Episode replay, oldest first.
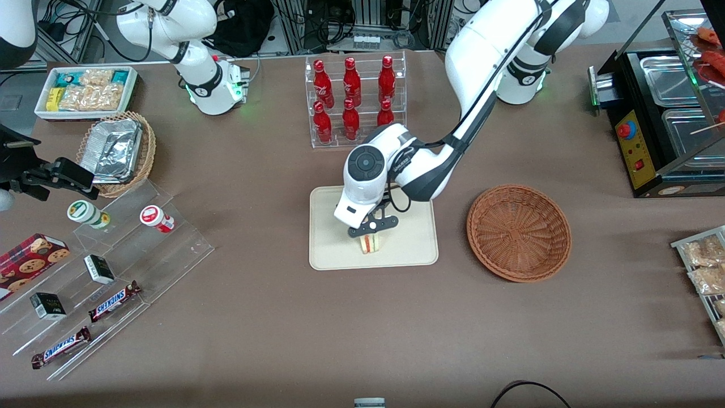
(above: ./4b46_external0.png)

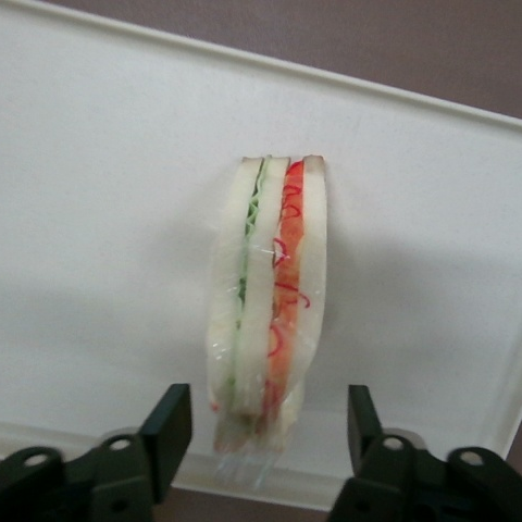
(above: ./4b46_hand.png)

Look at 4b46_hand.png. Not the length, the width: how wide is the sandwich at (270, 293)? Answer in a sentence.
That'd be about 5.0 cm.
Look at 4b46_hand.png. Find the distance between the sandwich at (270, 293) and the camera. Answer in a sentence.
It's 18.1 cm away.
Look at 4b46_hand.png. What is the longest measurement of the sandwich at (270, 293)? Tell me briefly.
14.6 cm.
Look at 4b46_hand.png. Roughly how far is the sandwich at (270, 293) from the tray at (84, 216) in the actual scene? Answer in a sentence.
That's roughly 13.1 cm.
